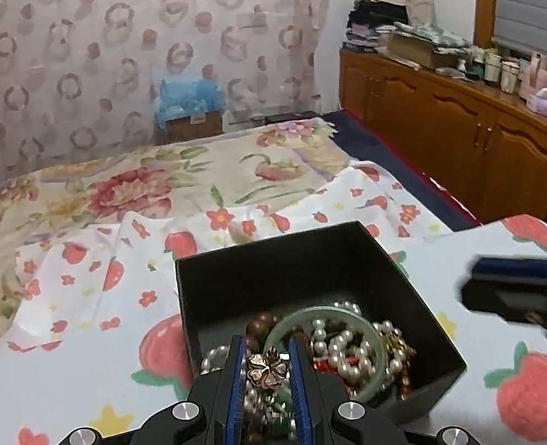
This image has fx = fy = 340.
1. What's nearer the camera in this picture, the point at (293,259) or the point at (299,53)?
point at (293,259)
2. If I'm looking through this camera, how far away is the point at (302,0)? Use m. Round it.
1.7
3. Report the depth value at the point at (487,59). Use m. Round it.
1.3
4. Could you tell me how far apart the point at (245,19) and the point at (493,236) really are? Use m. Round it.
1.9
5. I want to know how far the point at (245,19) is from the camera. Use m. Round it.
1.7
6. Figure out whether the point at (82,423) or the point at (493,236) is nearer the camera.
point at (82,423)
